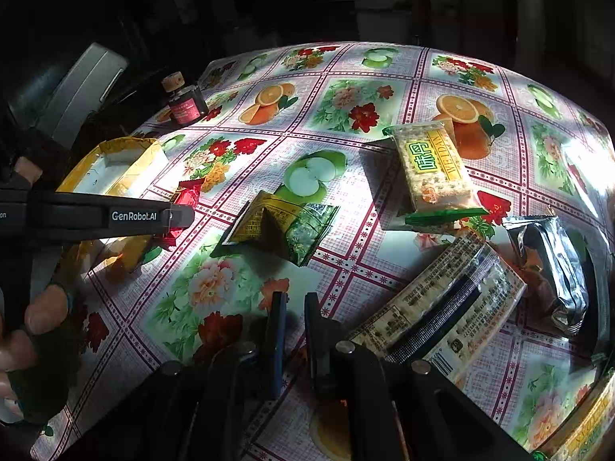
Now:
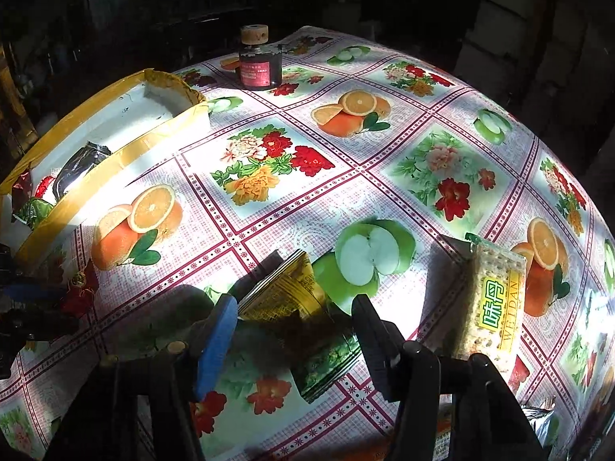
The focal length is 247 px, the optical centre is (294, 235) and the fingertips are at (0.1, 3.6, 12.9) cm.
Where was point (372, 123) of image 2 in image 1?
[284, 103]
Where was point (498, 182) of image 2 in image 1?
[395, 89]
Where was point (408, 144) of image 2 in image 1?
[316, 101]
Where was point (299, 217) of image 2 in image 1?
[251, 177]
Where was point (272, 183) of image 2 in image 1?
[225, 169]
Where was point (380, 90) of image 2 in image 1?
[283, 78]
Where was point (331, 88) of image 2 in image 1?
[247, 96]
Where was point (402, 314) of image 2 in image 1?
[354, 197]
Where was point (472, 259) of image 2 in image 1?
[393, 141]
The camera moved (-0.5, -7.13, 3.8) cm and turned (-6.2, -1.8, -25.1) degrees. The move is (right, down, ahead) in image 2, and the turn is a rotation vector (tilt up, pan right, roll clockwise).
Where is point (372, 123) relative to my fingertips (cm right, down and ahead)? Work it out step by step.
Same point in image 1: (284, 103)
Lens distortion: too large to triangulate
Depth by eye: about 23.0 cm
Right of the camera: about 8.2 cm
Down from the camera: about -11.6 cm
From the fingertips = (right, down, depth) - fingertips = (8.2, -11.6, 23.0) - (0.1, 3.6, 12.9) = (8.1, -15.2, 10.1) cm
Between the fingers? no
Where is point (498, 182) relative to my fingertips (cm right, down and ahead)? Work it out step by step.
Same point in image 1: (395, 89)
Lens distortion: too large to triangulate
Depth by eye: about 16.7 cm
Right of the camera: about 19.0 cm
Down from the camera: about -4.9 cm
From the fingertips = (right, down, depth) - fingertips = (19.0, -4.9, 16.7) - (0.1, 3.6, 12.9) = (18.9, -8.5, 3.8) cm
Between the fingers? no
